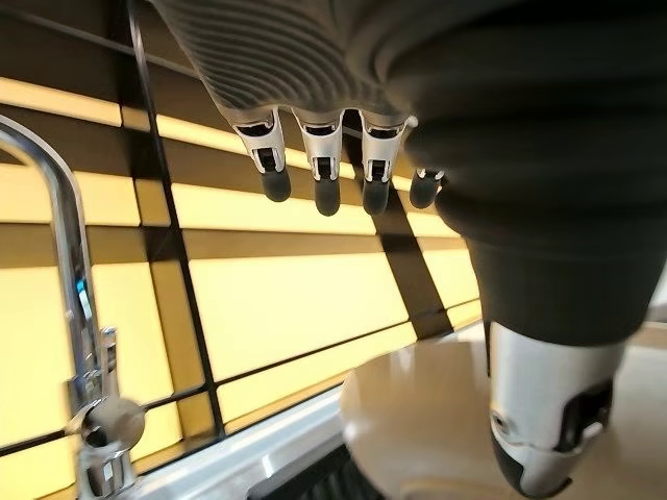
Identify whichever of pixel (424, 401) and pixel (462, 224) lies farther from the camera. Pixel (424, 401), by depth.
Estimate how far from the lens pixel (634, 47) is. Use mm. Pixel (634, 47) sits about 37 millimetres away.
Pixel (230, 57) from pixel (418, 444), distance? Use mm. Close to 152 millimetres.
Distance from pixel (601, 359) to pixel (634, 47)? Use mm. My estimate is 49 millimetres.
